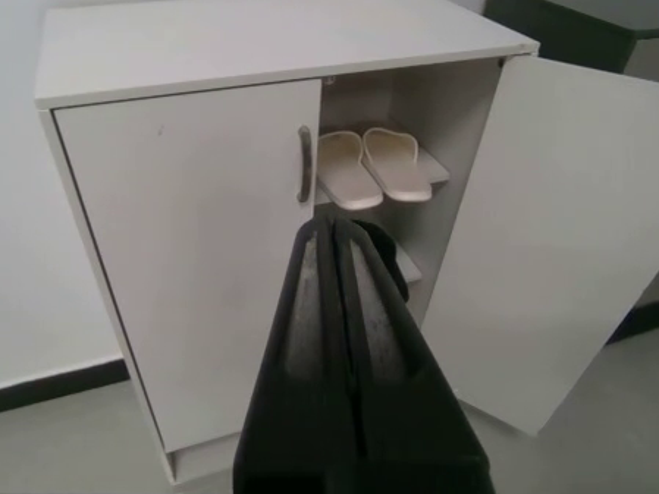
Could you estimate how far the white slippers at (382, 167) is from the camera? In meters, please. 0.666 m, roughly.
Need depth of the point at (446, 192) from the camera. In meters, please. I'd estimate 0.707 m.
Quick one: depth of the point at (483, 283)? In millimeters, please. Approximately 720 mm.
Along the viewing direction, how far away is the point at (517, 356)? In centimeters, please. About 77.3 cm from the camera.
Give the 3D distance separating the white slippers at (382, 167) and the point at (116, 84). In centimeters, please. Estimated: 37.9 cm.
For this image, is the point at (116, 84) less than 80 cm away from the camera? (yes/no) yes
